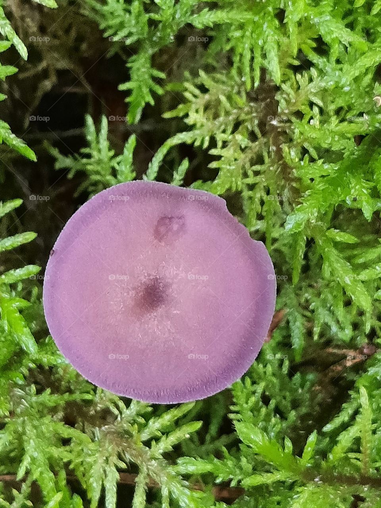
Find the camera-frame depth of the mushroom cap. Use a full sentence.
The estimated depth of the mushroom cap from the camera is 105 millimetres.

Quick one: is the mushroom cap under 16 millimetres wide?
no

